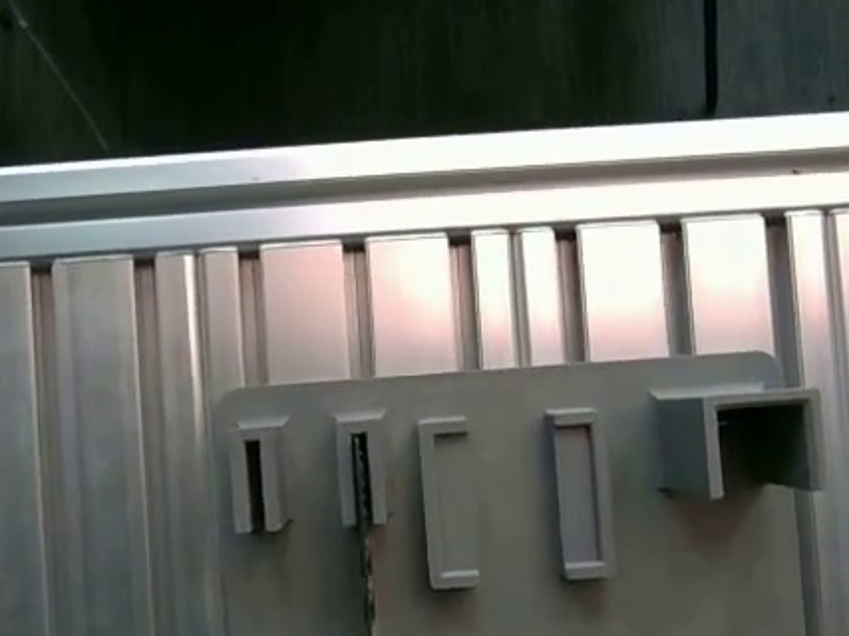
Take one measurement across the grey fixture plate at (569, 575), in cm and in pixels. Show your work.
Actual span ≈ 20.8 cm
Edge pixels: (230, 626), (801, 586)
Apparent span = √((801 − 230)² + (626 − 586)²) = 572 px
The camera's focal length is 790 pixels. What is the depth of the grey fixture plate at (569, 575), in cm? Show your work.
Depth = focal length × actual span ÷ apparent span = 790 × 20.8 ÷ 572 = 28.7 cm
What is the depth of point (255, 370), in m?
0.296
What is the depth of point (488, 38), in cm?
111.7
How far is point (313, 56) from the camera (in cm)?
111.7
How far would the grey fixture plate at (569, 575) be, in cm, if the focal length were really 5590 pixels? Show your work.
Depth = focal length × actual span ÷ apparent span = 5590 × 20.8 ÷ 572 = 203.3 cm
